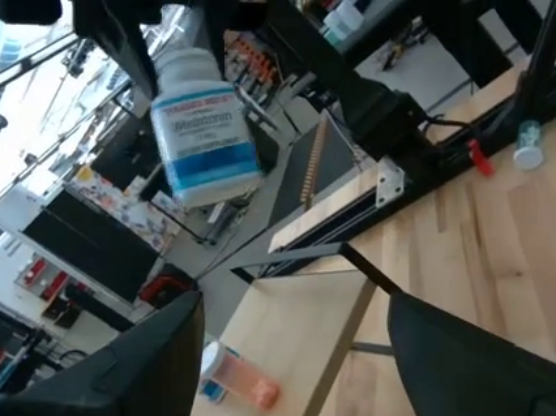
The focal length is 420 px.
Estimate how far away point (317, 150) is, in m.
3.577
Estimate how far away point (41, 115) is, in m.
4.507
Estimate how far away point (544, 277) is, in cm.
37.2
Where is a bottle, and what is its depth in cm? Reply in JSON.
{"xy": [205, 142], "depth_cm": 25.3}
